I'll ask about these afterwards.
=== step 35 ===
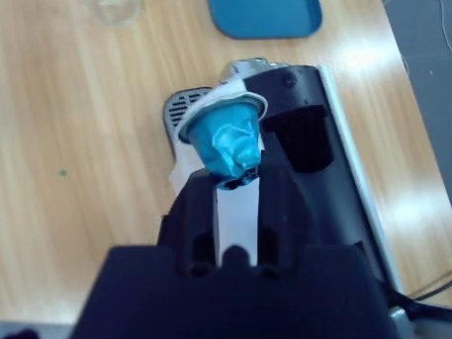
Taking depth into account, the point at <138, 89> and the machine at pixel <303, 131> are 25.3 cm apart.
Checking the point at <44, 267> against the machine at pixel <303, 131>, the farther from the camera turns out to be the point at <44, 267>.
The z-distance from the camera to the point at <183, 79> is 37.4 cm.
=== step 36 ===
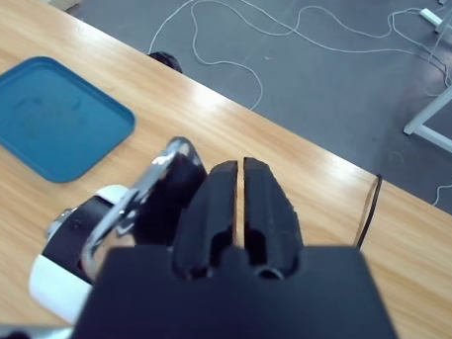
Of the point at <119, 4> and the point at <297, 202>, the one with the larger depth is the point at <119, 4>.
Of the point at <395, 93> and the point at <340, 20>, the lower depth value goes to the point at <395, 93>.
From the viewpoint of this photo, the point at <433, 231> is 48.5 cm away.
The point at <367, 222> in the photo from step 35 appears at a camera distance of 16.0 cm.
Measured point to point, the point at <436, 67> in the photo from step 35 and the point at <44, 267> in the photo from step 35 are 191.0 cm apart.
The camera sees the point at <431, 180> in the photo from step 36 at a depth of 150.3 cm.
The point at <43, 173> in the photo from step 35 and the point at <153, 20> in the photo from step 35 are 22.4 cm apart.
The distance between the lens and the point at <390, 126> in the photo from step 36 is 166.1 cm.
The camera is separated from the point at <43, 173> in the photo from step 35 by 31.7 cm.
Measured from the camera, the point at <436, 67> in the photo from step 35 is 153.5 cm away.
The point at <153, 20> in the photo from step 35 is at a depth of 37.7 cm.
